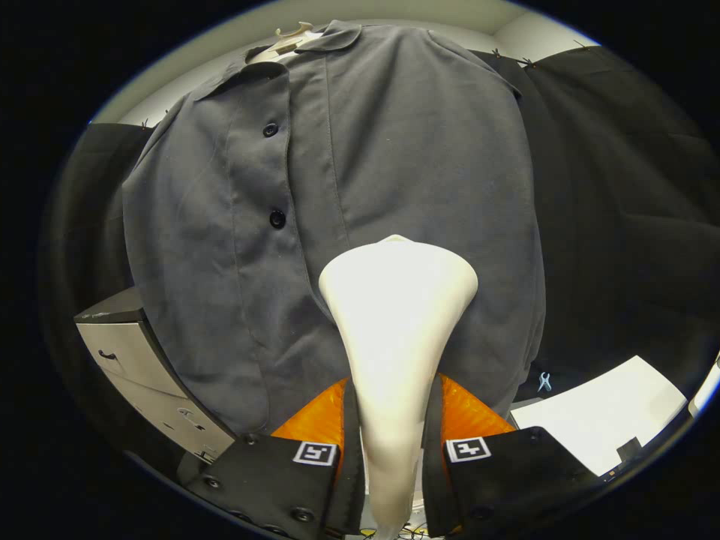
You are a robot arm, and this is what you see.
Checking: how far is the spot at pixel (204,270) from my camera right now?
Options: 21.0 centimetres | 36.2 centimetres
Answer:
21.0 centimetres
Hey, which is nearer the camera, the spot at pixel (256,307) or the spot at pixel (532,123)?
Options: the spot at pixel (532,123) | the spot at pixel (256,307)
Answer:
the spot at pixel (256,307)
At what distance from the camera does the spot at pixel (467,292) appear?
Options: 14.7 centimetres | 8.2 centimetres
Answer:
14.7 centimetres
Which is the far one, the spot at pixel (209,355) or the spot at pixel (261,193)?
Options: the spot at pixel (209,355) | the spot at pixel (261,193)
Answer:
the spot at pixel (209,355)
Tell me if the spot at pixel (359,202) is nearer to the camera than 12 centimetres.
Options: No | Yes
Answer:
No
